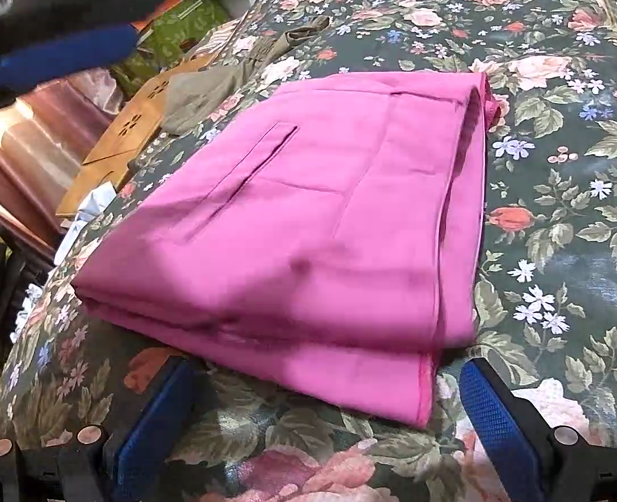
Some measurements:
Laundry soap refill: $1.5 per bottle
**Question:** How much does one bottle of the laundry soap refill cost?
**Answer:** One bottle costs $1.5.

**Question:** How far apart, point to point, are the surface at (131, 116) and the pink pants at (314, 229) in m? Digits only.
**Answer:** 0.878

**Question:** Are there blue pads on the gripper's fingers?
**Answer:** Yes, the gripper's fingers have blue pads.

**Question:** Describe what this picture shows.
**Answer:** A folded pink garment lies on a dark floral cloth in front of a gripper, with an olive-coloured cloth and a wooden object in the background.

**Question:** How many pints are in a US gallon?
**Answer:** Eight pints

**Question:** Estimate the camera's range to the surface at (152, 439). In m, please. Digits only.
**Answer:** 0.078

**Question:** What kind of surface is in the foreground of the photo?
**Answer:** It is a surface covered with a dark green cloth patterned with flowers and leaves.

